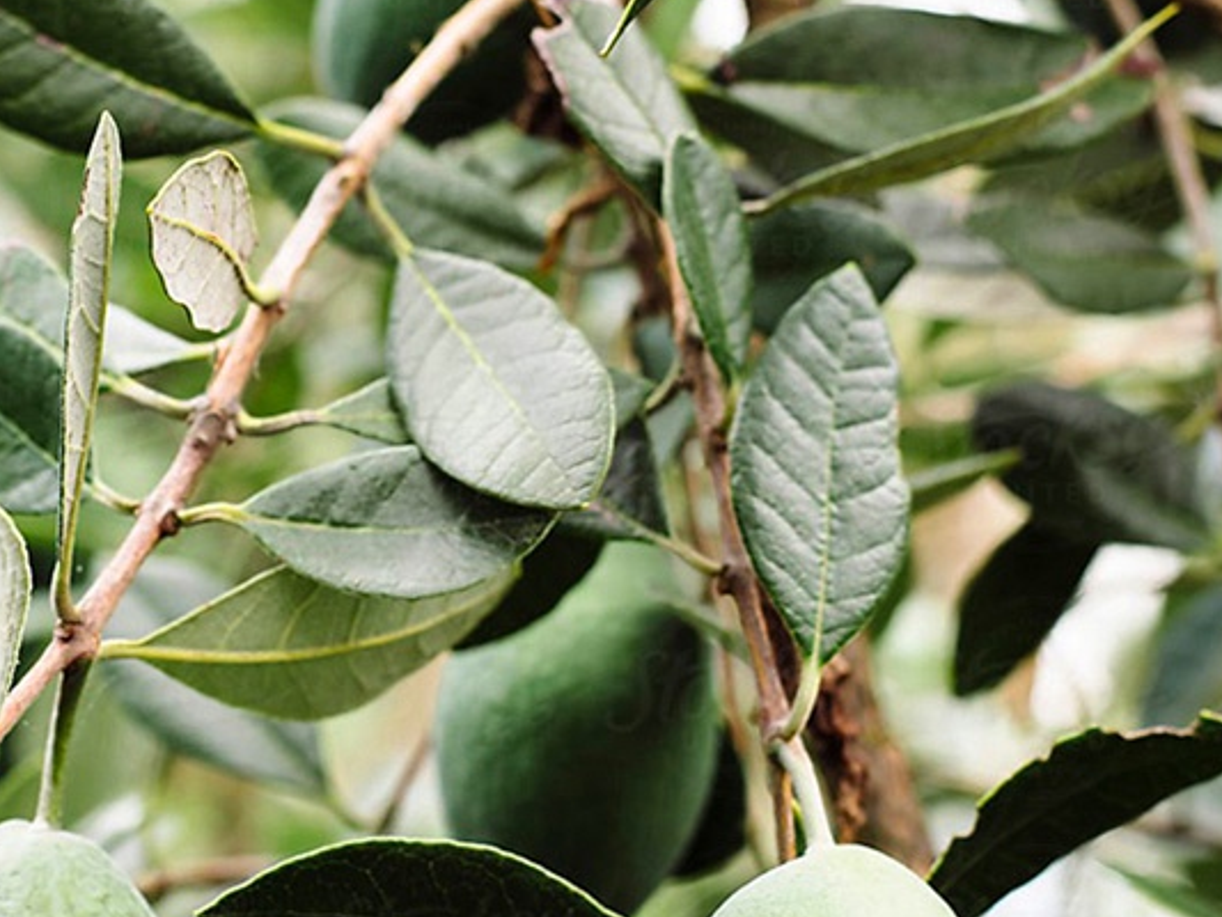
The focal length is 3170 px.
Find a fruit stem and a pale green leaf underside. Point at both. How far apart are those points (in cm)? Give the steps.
Fruit stem: at (60, 743), depth ≈ 35.3 cm
Pale green leaf underside: at (824, 464), depth ≈ 36.9 cm
Gap in the image plane ≈ 9.3 cm
Depth gap = 36.9 - 35.3 = 1.6 cm
Distance = sqrt(gap in the image plane^2 + depth gap^2) = sqrt(9.3^2 + 1.6^2) = 9.4 cm
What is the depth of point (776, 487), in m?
0.367
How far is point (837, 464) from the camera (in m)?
0.370
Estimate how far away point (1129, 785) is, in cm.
36.4
